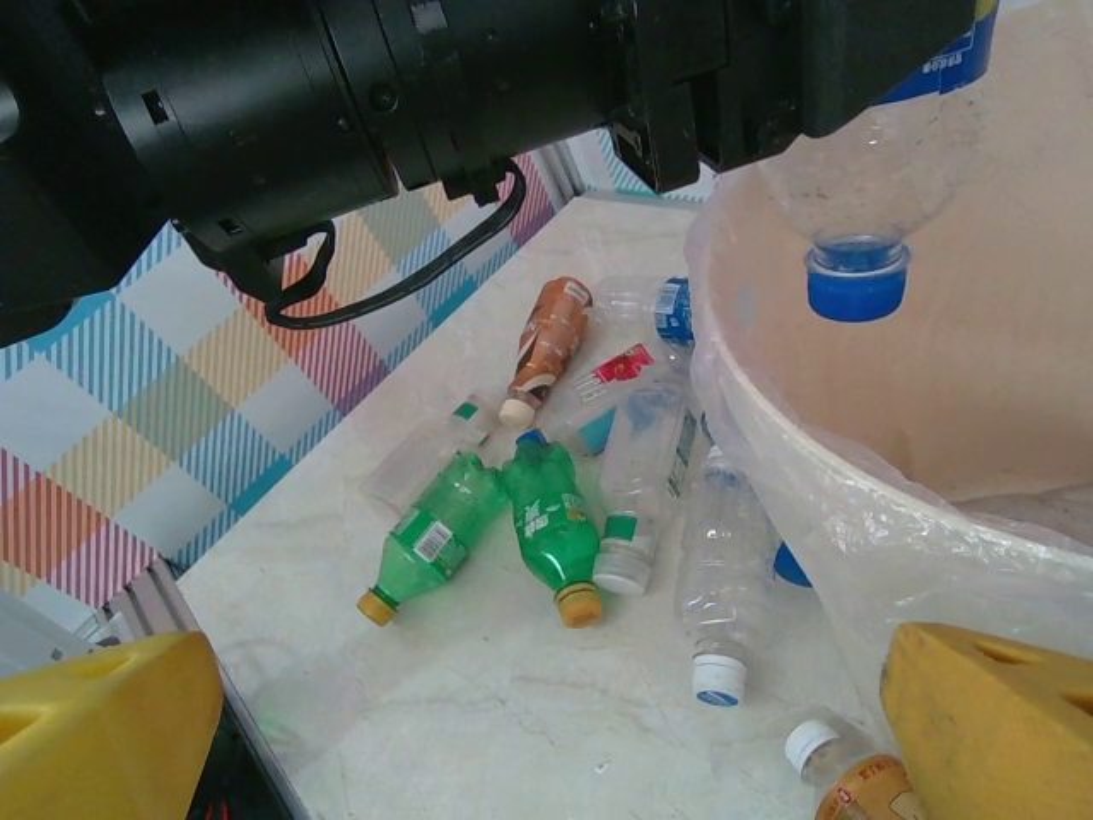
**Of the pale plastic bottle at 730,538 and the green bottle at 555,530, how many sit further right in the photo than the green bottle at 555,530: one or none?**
One.

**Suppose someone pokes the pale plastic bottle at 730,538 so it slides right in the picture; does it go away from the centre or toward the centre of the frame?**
Away from the centre.

